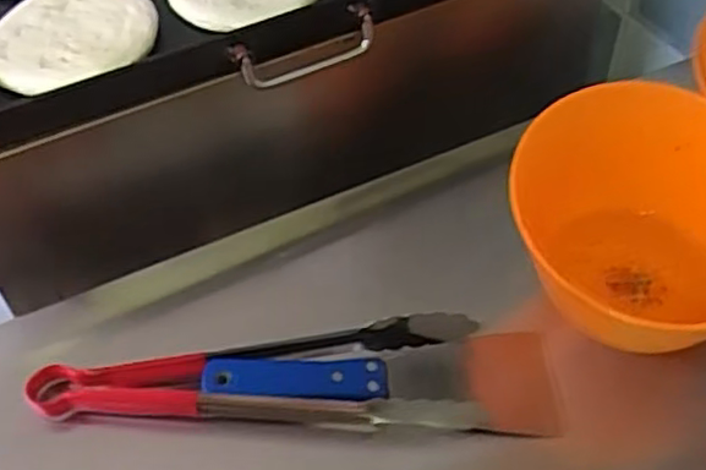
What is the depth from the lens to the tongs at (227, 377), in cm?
52.6
